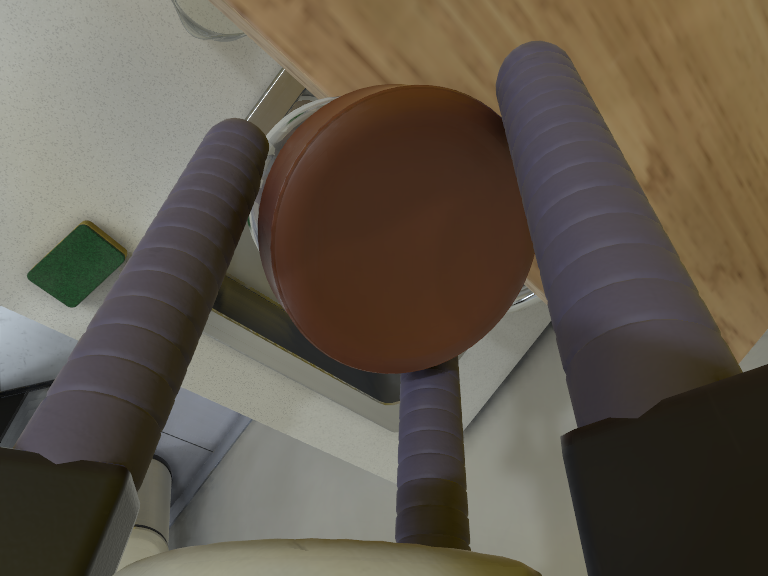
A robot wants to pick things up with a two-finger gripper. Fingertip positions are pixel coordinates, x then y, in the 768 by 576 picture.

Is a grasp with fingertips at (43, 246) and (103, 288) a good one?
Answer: Yes

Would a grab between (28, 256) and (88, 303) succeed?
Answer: Yes

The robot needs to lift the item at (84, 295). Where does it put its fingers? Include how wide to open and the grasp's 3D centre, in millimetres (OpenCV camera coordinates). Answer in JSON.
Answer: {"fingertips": [[49, 238], [110, 283]], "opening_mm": 86, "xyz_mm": [-386, -34, 614]}

